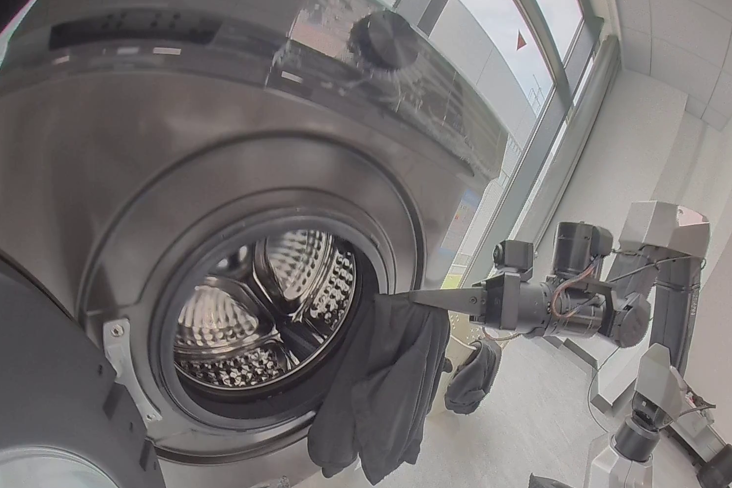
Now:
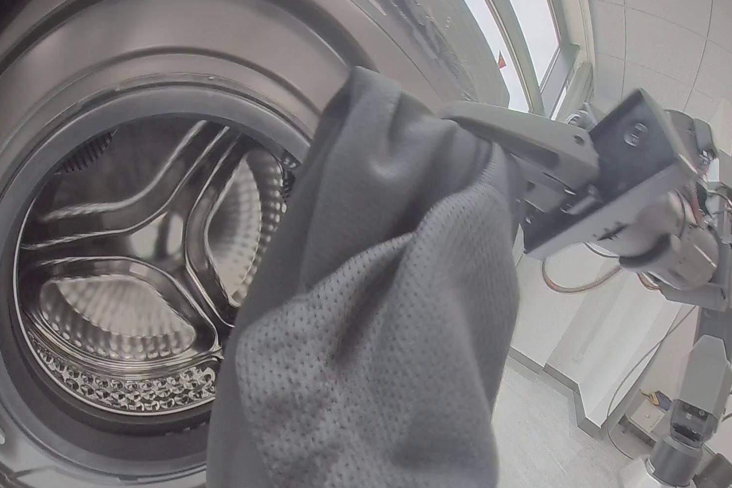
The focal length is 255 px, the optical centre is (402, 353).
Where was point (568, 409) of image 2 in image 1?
[585, 385]
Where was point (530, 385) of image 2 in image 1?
[549, 360]
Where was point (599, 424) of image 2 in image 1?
[610, 402]
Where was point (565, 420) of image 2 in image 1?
[579, 395]
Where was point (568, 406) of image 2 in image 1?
[586, 381]
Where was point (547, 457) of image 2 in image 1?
[554, 428]
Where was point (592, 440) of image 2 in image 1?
[603, 415]
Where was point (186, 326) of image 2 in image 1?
[250, 317]
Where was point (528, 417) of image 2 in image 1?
[541, 390]
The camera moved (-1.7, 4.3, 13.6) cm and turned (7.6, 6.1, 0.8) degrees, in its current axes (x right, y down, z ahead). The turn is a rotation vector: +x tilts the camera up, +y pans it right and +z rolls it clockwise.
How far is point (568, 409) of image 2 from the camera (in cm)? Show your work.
In image 1: (585, 385)
Lens distortion: too large to triangulate
Depth by eye ≈ 179.1 cm
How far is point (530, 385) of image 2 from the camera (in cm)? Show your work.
In image 1: (549, 360)
Lens distortion: too large to triangulate
Depth by eye ≈ 190.2 cm
